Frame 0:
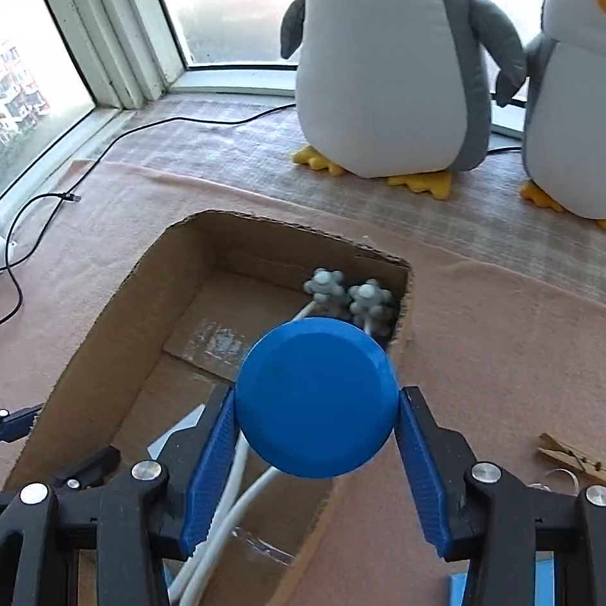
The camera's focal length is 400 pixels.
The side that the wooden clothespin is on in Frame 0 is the right.
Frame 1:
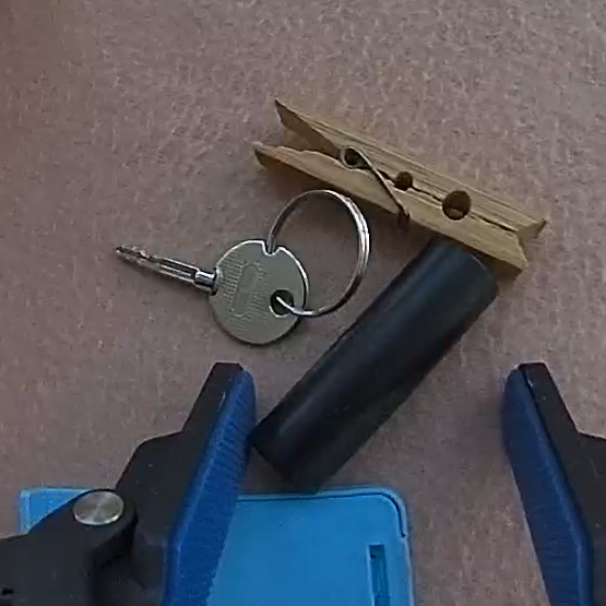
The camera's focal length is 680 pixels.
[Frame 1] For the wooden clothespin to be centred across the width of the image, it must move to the left.
